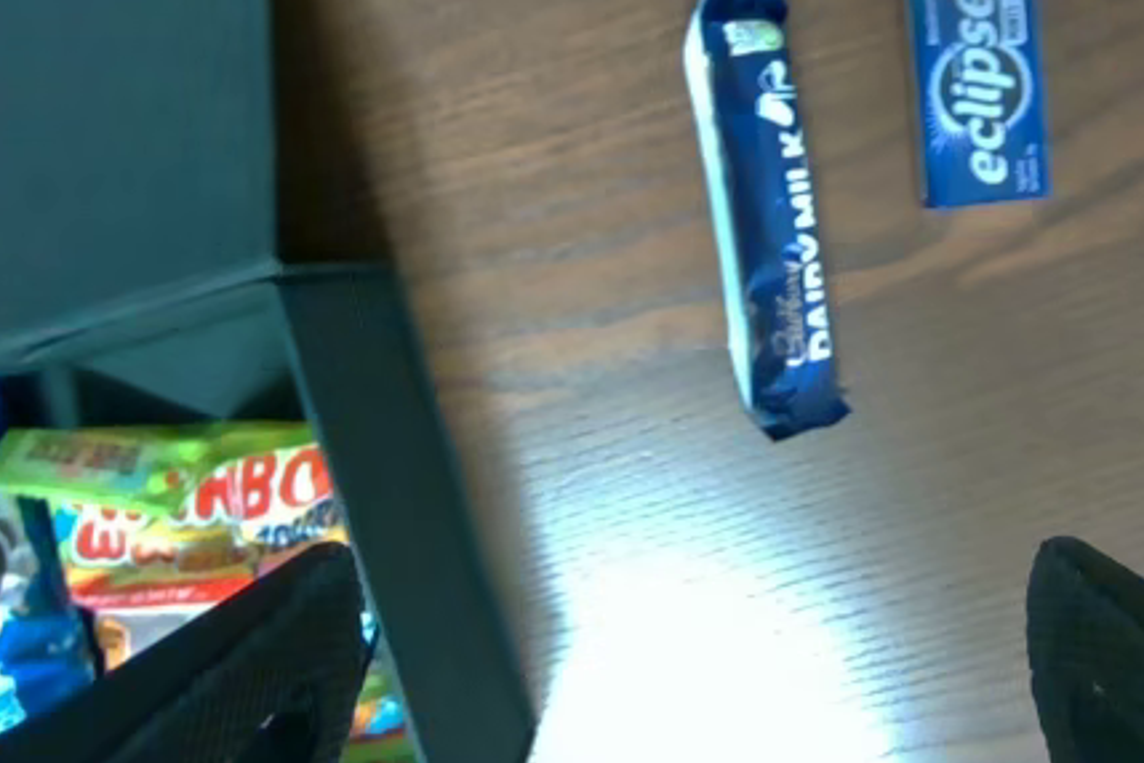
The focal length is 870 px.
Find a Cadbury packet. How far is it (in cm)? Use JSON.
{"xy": [734, 41], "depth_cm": 26.6}
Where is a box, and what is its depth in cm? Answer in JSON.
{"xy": [60, 260], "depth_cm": 23.8}
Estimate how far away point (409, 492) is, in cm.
26.8
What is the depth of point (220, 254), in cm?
22.9
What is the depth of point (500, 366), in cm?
30.6
